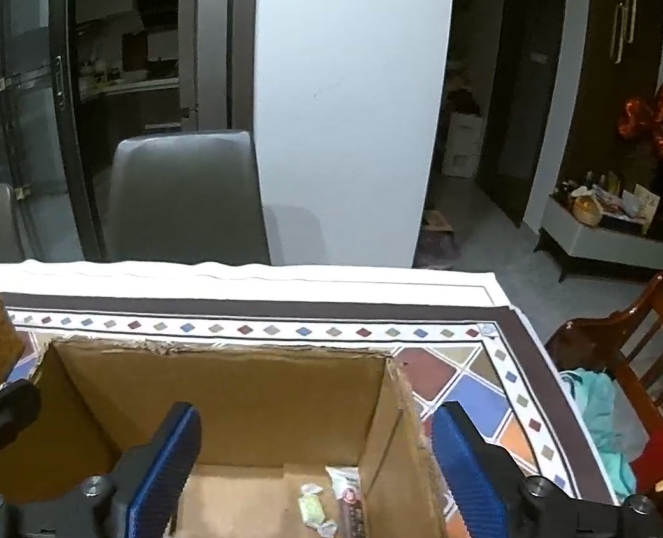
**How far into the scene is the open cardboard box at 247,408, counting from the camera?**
About 25.4 cm from the camera.

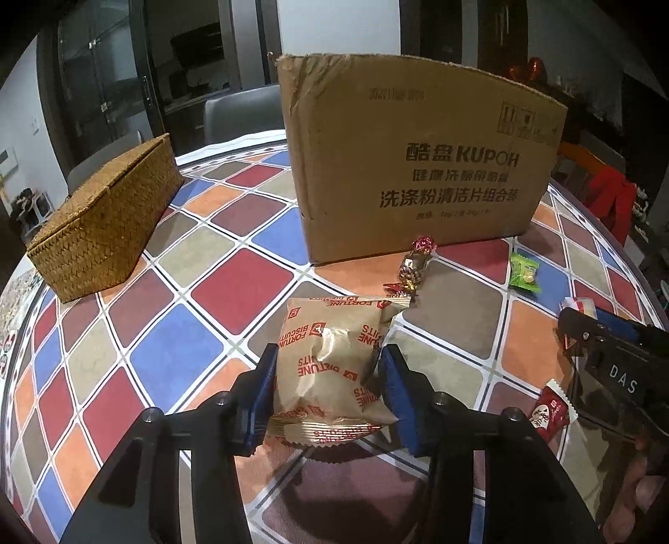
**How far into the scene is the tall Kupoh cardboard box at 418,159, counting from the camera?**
About 14.1 cm from the camera.

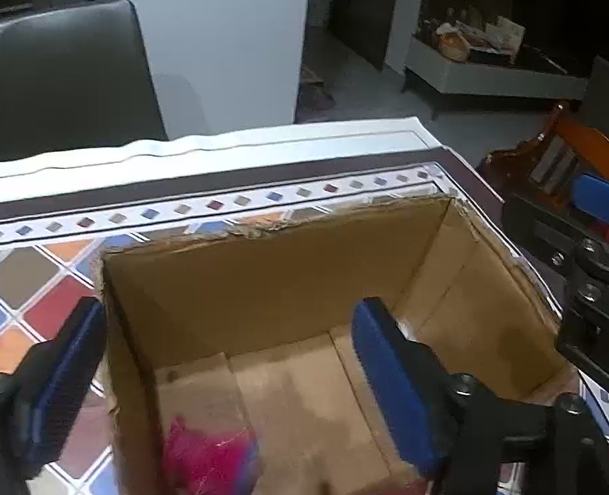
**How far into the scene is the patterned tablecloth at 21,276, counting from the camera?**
About 33.5 cm from the camera.

